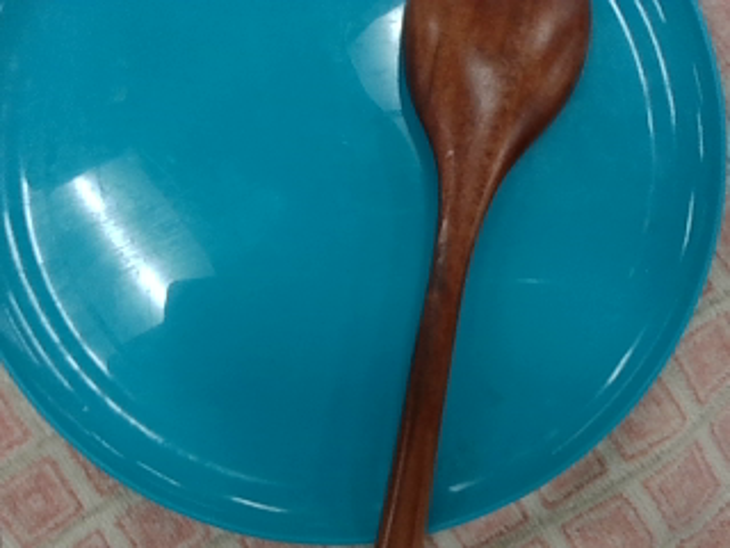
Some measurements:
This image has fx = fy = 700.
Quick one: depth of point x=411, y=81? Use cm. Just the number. 15.7
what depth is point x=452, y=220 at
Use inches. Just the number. 6.0
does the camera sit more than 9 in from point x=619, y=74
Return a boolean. false
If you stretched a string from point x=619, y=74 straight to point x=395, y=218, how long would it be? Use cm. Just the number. 6.2
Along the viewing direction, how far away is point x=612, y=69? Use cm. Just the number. 16.5
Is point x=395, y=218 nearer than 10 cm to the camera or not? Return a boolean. false
